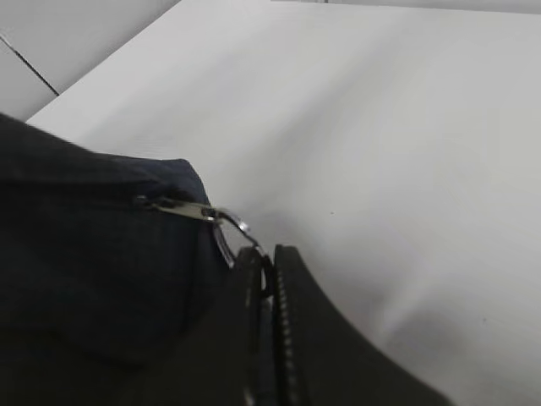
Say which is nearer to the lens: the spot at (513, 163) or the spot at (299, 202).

the spot at (513, 163)

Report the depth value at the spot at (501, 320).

17.0cm

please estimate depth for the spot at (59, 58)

73.9cm

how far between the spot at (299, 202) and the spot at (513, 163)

12.0cm

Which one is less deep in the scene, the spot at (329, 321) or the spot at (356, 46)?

the spot at (329, 321)

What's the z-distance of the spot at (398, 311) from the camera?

19.2cm

